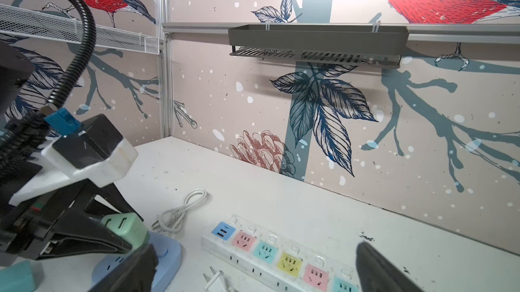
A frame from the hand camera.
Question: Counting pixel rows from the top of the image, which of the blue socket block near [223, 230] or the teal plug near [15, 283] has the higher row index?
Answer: The teal plug.

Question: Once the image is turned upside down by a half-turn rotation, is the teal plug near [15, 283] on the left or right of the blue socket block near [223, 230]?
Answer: Right.

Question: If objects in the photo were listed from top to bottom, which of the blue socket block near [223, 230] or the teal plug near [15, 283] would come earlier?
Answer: The blue socket block.

